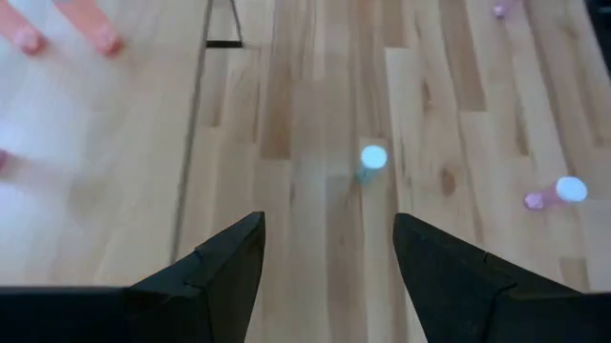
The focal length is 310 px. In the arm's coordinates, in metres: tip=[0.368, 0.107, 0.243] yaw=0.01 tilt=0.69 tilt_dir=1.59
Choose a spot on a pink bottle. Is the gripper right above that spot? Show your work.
Pink bottle: pixel (567, 191)
Spot straight below the gripper: (319, 266)
Offset right in the picture ≈ 0.257 m
Offset up in the picture ≈ 0.070 m
Picture right, in the arm's axes = (cos(yaw), sin(yaw)) = (cos(0.01), sin(0.01)) = (1.000, 0.010)
Picture up, in the arm's axes = (-sin(yaw), cos(yaw)) = (-0.010, 1.000)
Move = offset right × picture right + offset up × picture up = 0.257 × (1.000, 0.010) + 0.070 × (-0.010, 1.000) = (0.256, 0.073) m
Goal = tip + move = (0.368, 0.107) + (0.256, 0.073) = (0.624, 0.180) m
Length of the move = √(0.256² + 0.073²) = 0.266 m
Lined up (within 0.02 m)? 0.266 ≥ 0.02, so no
